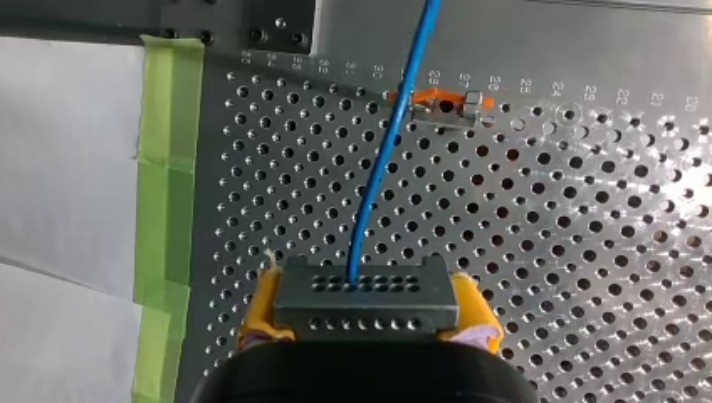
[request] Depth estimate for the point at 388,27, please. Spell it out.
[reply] Thirty-five centimetres.
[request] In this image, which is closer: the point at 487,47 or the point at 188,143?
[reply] The point at 487,47.
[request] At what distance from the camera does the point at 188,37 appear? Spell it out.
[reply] Thirty-eight centimetres.
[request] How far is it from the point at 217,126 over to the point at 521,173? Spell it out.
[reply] Twenty-three centimetres.
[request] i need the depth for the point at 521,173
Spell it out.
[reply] Thirty-five centimetres.
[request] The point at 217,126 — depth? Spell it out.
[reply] Thirty-nine centimetres.
